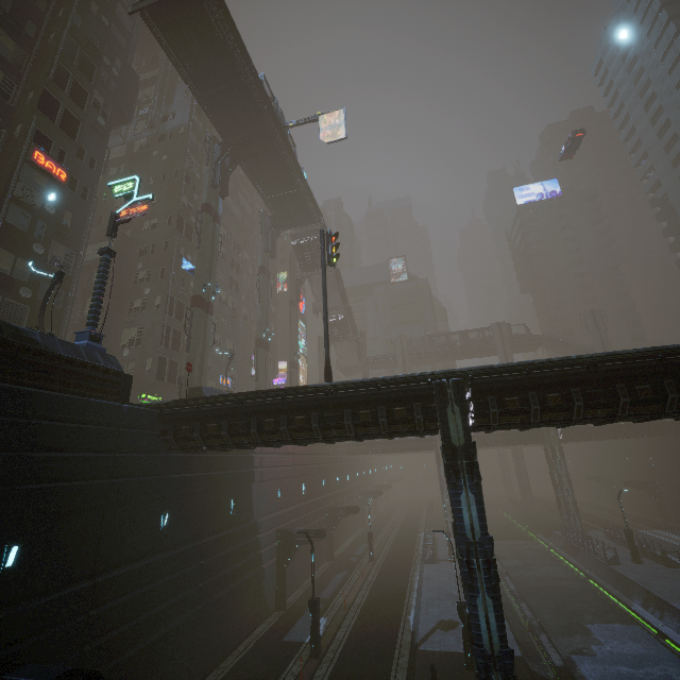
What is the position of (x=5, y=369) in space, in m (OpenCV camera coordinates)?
(-10.23, 0.89, 10.41)

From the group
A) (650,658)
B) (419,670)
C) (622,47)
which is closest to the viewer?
(419,670)

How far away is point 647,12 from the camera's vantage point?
176 ft

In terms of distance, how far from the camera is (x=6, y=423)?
9.77 meters

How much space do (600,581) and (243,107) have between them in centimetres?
4766

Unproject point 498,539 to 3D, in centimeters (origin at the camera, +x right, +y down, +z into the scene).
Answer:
(2040, 2558, 4366)

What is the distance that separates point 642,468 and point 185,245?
6471cm

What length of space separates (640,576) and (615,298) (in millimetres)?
59618

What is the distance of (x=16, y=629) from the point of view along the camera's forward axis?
30.7ft

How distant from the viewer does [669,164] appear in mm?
52906

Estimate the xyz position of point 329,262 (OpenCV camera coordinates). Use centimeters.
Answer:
(-58, -444, 1958)

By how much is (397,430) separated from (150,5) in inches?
1201

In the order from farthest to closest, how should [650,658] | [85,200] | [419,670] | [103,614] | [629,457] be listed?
[629,457]
[85,200]
[650,658]
[419,670]
[103,614]

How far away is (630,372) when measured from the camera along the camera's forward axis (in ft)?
36.7

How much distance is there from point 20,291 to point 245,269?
105 ft

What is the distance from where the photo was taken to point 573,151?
43969 mm

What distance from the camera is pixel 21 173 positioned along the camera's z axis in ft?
67.4

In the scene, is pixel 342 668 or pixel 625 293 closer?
pixel 342 668

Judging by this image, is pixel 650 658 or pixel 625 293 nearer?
pixel 650 658

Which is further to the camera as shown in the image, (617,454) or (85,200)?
(617,454)

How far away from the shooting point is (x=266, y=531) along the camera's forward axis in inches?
931

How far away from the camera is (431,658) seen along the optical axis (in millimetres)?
16672

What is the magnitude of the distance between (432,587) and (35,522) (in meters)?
26.1
